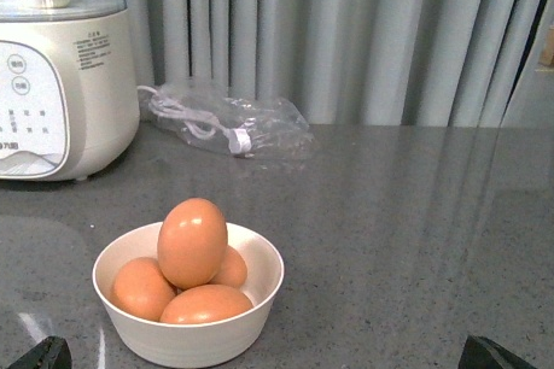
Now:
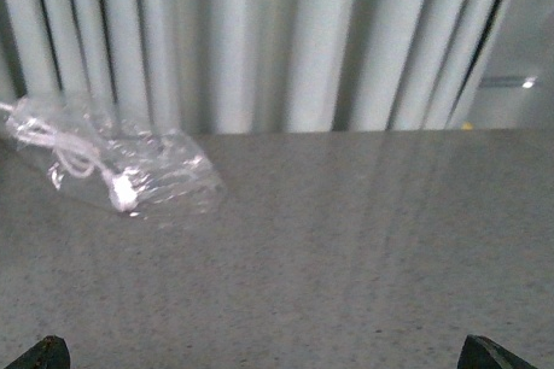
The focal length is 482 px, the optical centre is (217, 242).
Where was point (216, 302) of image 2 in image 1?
[315, 199]
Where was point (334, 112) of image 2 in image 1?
[403, 110]
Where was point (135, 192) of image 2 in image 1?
[250, 138]
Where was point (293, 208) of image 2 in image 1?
[372, 161]
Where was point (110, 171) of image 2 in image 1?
[229, 129]
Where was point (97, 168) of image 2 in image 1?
[218, 129]
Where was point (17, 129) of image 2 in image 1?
[157, 107]
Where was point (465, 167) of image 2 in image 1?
[516, 147]
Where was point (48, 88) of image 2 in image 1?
[182, 78]
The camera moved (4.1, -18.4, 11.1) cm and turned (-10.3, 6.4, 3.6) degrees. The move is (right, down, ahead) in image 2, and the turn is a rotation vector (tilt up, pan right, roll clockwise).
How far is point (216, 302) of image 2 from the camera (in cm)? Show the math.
Same point in image 1: (315, 199)
Lens distortion: small
With the camera's turn undone = (315, 199) rotated by (10.3, -6.4, -3.6) degrees = (257, 106)
Disparity in y = 106 - 302 = -196 px
Pixels from centre = 106 - 242 = -136 px
Depth = (focal length * move down - pixels from centre * move ahead) / disparity = (482 * (-18.4) - (-136) * 11.1) / (-196) = (-8868.8 - (-1509.6)) / (-196) = -7359.2 / (-196) = 37.5 cm
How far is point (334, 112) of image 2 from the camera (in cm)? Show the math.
Same point in image 1: (403, 110)
Lens distortion: small
With the camera's turn undone = (403, 110) rotated by (10.3, -6.4, -3.6) degrees = (342, 7)
Disparity in y = 7 - 112 = -105 px
Pixels from centre = 7 - 242 = -235 px
Depth = (focal length * move down - pixels from centre * move ahead) / disparity = (482 * (-18.4) - (-235) * 11.1) / (-105) = (-8868.8 - (-2608.5)) / (-105) = -6260.3 / (-105) = 59.6 cm
